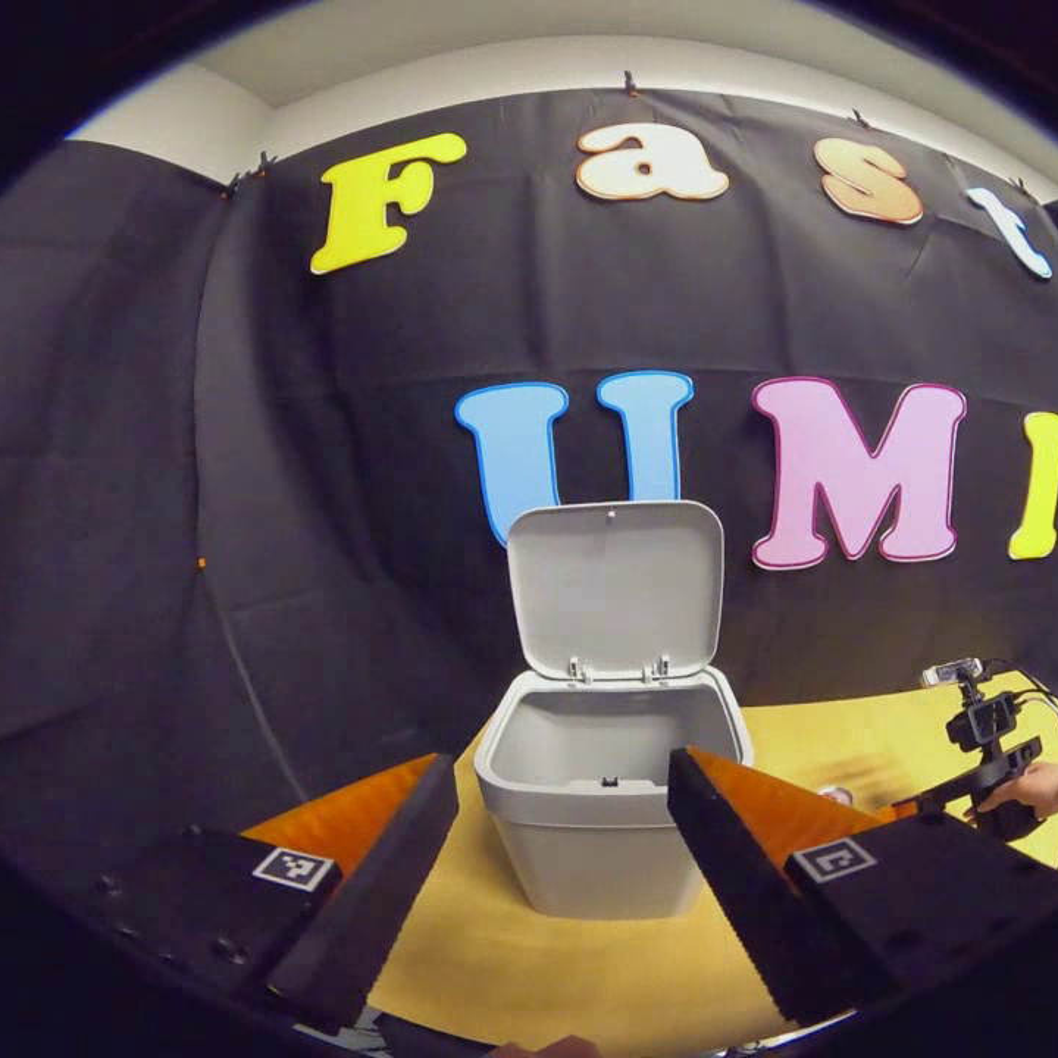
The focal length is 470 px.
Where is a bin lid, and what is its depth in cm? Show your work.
Location: (613, 563)
Edges: (513, 597), (721, 584)
Span in the image = sqrt((721 - 513)^2 + (597 - 584)^2) = 208 px
True span: about 20.1 cm
Depth = focal length * true span / span in the image = 470 * 20.1 / 208 = 45.4 cm
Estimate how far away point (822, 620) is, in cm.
66.1
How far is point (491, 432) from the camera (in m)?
0.67
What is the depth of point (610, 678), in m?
0.48
